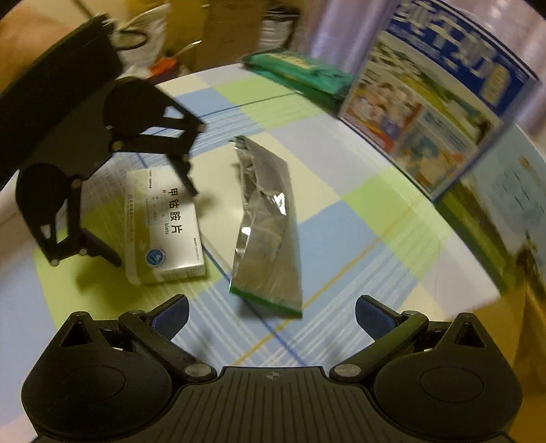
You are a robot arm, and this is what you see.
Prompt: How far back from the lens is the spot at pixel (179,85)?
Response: 14.4 inches

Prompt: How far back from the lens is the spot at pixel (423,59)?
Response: 9.4 inches

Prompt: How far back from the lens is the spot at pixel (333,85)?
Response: 14.8 inches

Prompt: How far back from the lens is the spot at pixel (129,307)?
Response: 7.6 inches

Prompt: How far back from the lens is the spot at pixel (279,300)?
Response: 8.0 inches

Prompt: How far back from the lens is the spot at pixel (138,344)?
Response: 2.6 inches

